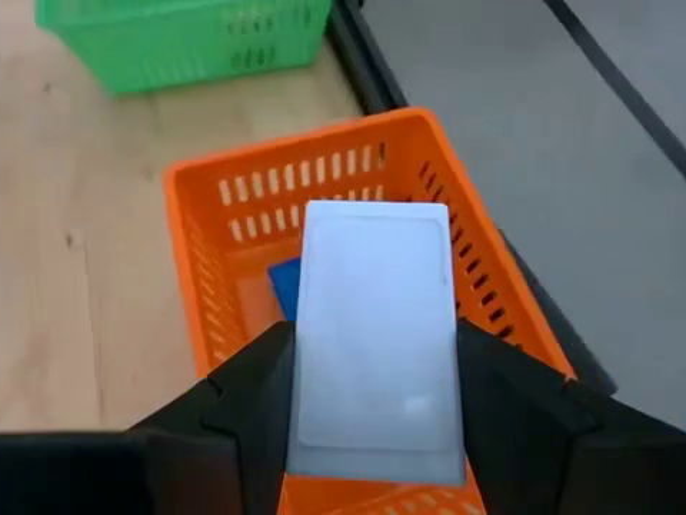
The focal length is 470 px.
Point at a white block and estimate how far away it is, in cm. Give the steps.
Pixel: (376, 402)
Endpoints: (375, 478), (392, 204)
Span in pixels = sqrt((392 - 375)^2 + (478 - 204)^2) = 275 px
Physical span: about 5.7 cm
Distance = focal length * physical span / span in pixels = 470 * 5.7 / 275 = 9.7 cm
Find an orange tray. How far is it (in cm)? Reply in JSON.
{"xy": [376, 158], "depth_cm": 19.7}
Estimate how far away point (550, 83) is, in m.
1.380
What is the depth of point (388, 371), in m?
0.093
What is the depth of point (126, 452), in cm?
3.7
